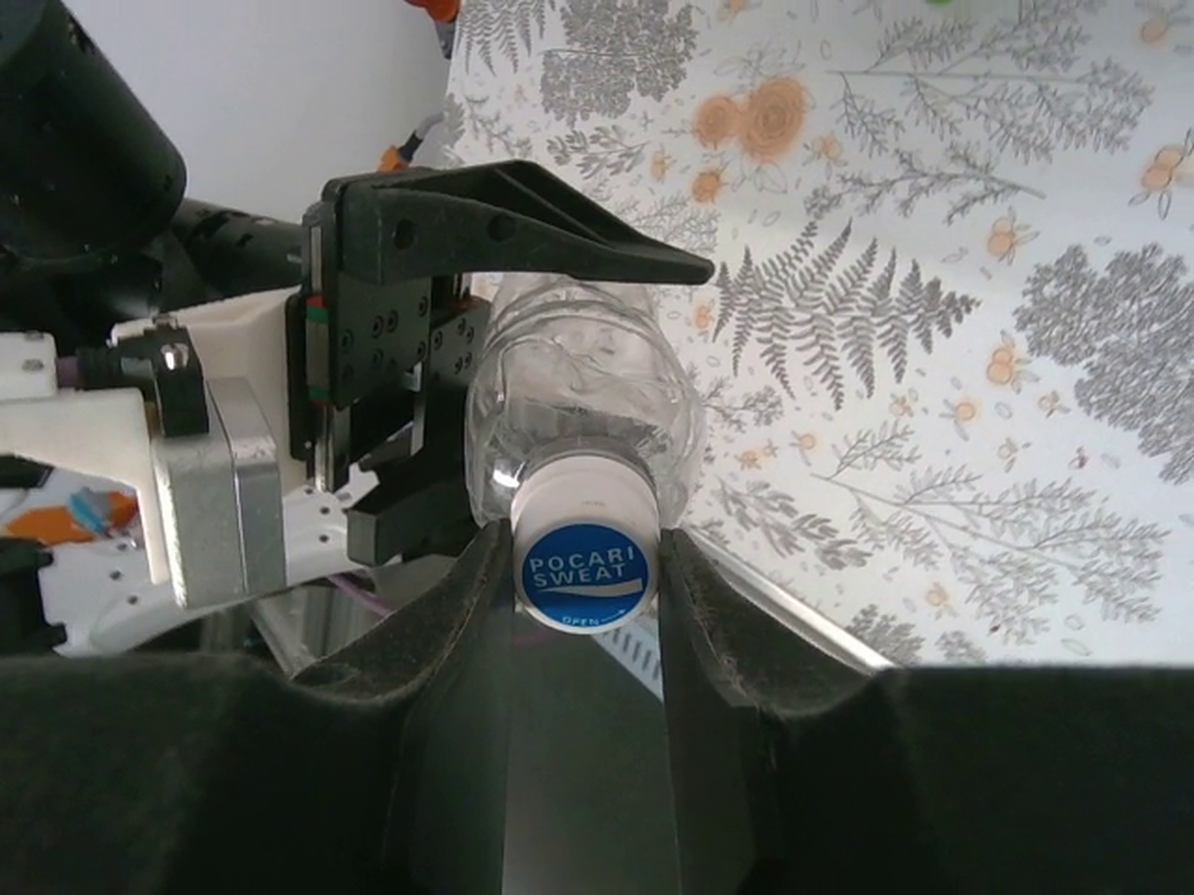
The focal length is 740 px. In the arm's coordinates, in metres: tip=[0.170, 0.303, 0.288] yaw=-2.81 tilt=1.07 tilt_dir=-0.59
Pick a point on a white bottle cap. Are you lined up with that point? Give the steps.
White bottle cap: pixel (586, 508)
Spot straight below the gripper: (592, 538)
Offset right in the image ≈ 0.006 m
Offset up in the image ≈ 0.008 m
Image right, in the arm's axes = (cos(yaw), sin(yaw)) = (cos(-2.81), sin(-2.81)) = (-0.946, -0.326)
Image up, in the arm's axes = (-sin(yaw), cos(yaw)) = (0.326, -0.946)
Move = offset right * image right + offset up * image up = 0.006 * (-0.946, -0.326) + 0.008 * (0.326, -0.946) = (-0.003, -0.010) m
Target = tip + move = (0.170, 0.303) + (-0.003, -0.010) = (0.167, 0.293) m
Distance to move = sqrt((-0.003)^2 + (-0.010)^2) = 0.010 m
Lined up (within 0.02 m)? 0.010 < 0.02, so yes
